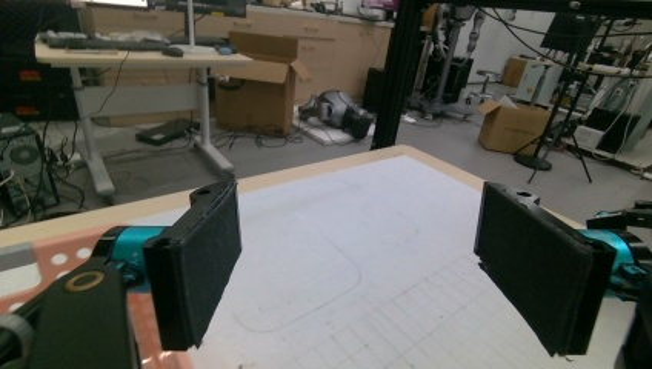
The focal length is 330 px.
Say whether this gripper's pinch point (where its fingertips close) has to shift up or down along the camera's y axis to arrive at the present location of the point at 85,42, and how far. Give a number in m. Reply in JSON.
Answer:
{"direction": "up", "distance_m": 0.582}

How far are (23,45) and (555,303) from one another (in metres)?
2.45

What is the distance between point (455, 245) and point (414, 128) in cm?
276.5

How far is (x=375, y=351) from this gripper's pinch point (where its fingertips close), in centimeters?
22.5

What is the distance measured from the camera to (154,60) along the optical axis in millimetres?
1324

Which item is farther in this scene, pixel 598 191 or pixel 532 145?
pixel 532 145

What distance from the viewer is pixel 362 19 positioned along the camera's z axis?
3.19 m

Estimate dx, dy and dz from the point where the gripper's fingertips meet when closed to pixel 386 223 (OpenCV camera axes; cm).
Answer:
(7.5, 4.7, 35.4)

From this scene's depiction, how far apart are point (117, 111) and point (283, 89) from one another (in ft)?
3.31

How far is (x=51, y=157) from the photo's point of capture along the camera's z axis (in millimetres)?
1597

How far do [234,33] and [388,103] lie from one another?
140.4 centimetres

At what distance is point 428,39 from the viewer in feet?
12.30

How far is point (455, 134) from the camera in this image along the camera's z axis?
3.04m

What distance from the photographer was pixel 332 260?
1.270 feet

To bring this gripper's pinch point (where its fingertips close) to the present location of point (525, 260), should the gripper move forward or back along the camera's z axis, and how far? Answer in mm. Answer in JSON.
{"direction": "back", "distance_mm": 35}

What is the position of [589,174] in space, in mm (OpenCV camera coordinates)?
(1989, -75, 2500)

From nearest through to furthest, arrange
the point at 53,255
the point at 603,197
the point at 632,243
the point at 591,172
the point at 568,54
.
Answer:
the point at 632,243 → the point at 53,255 → the point at 603,197 → the point at 591,172 → the point at 568,54

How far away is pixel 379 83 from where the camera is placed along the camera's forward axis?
3254 millimetres

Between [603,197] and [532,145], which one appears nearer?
[603,197]

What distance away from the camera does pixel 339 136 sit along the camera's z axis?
8.338 ft

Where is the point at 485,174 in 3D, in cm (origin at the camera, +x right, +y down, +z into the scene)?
(110.1, -6.9, 230.8)

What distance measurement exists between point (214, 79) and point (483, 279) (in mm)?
2311

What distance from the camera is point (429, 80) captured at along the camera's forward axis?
387.8cm

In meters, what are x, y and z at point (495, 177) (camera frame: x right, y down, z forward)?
(1.159, -0.047, 2.274)

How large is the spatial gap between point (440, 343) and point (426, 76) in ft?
13.19

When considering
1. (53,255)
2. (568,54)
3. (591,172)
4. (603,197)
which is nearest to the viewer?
(53,255)

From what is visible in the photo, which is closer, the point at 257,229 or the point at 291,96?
the point at 257,229
